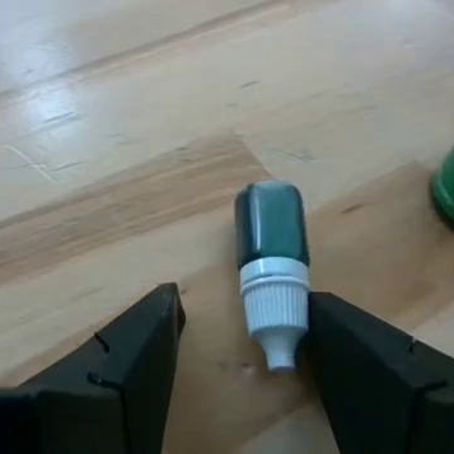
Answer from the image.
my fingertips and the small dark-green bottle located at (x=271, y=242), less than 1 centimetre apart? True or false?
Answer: False
